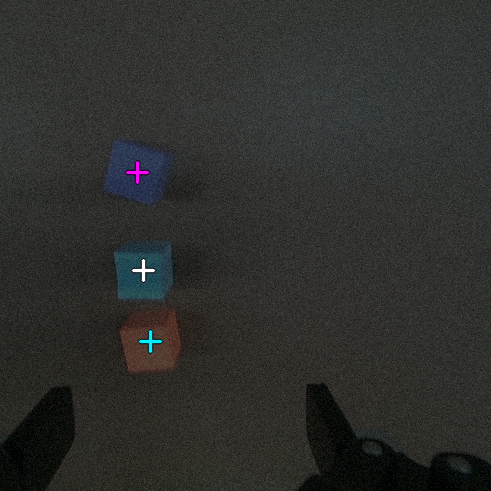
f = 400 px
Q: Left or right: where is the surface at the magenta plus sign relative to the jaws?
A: Left
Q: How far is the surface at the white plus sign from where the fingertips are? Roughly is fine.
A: ~14 inches
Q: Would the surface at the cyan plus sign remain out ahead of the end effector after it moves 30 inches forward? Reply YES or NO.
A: NO
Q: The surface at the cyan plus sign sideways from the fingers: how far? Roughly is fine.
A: Left by 3 inches
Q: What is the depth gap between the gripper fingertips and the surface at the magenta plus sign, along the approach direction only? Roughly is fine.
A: ~13 inches
